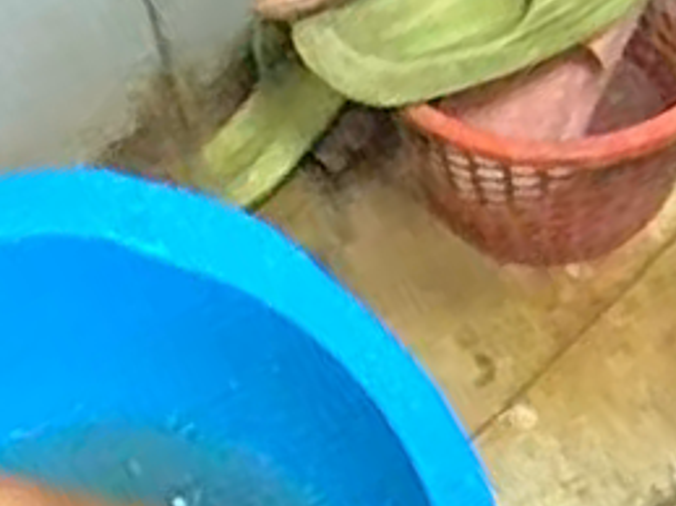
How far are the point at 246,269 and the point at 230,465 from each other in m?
0.13

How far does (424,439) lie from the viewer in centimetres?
54.3

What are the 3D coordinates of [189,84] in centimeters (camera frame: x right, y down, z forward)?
(-10.1, -11.5, 105.9)

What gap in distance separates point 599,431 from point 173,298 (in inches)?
16.33

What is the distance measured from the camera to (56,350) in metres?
0.66

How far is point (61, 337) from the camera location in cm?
65.8

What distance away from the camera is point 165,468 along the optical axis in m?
0.66

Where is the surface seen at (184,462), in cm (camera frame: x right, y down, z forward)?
(-6.5, 8.9, 66.0)

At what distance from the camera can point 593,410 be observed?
991 mm

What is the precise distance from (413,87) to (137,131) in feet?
1.04

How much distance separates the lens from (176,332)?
65.8 cm

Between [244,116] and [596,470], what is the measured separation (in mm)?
339

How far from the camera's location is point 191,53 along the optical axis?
1033mm

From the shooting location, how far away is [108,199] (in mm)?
586

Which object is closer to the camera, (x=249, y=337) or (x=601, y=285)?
(x=249, y=337)

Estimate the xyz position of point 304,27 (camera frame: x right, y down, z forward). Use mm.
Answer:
(-18, -117, 807)

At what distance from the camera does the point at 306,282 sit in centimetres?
56.1

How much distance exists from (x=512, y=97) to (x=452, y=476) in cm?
46.4
